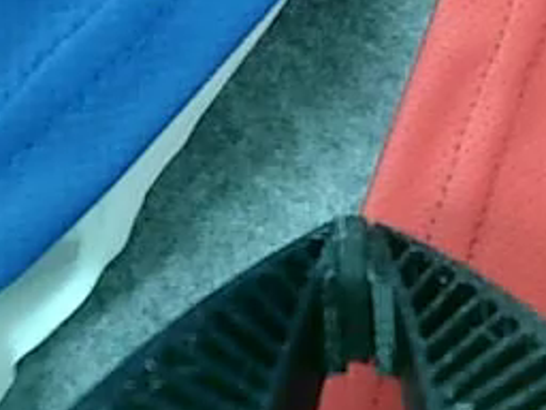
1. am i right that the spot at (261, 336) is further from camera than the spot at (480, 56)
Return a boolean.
false
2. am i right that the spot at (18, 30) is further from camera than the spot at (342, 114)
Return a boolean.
false
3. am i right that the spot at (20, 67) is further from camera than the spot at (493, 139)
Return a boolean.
false
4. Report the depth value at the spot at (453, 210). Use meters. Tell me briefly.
Roughly 0.142 m from the viewpoint.
